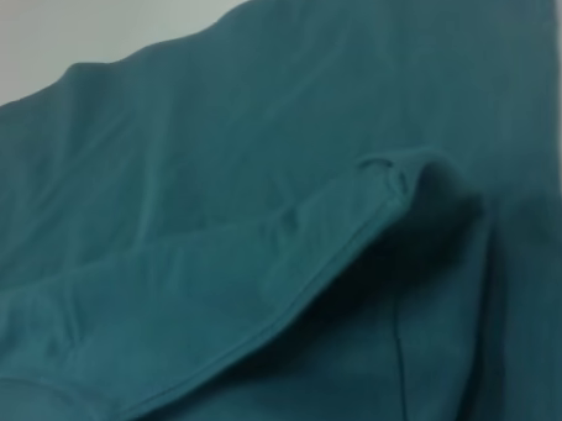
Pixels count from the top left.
**Question:** Can you tell how far the blue shirt at pixel (294, 190) is from the camera (millimeters)? Roughly is fine. Don't use digits.
**Answer:** Three hundred sixty-eight millimetres.

**Question:** Can you tell how far the point at (153, 116) is from the camera (millimeters)? Roughly is fine. Don't use digits.
**Answer:** Four hundred ninety millimetres.

**Question:** Can you tell how far the point at (110, 11) is from the camera (millimeters)? Roughly is fine. Don't use digits.
**Answer:** Six hundred eighty millimetres.

**Question:** Can you tell how far the point at (540, 150) is from the camera (millimeters)? Roughly is fine. Don't use digits.
**Answer:** Three hundred eight millimetres.

**Question:** Can you tell how far the point at (521, 68) is from the camera (millimeters)? Roughly is fine. Don't use digits.
**Answer:** Three hundred forty-nine millimetres.

**Question:** Can you tell how far the point at (345, 73) is from the camera (millimeters)? Roughly is fine. Don't use digits.
**Answer:** Four hundred nineteen millimetres.

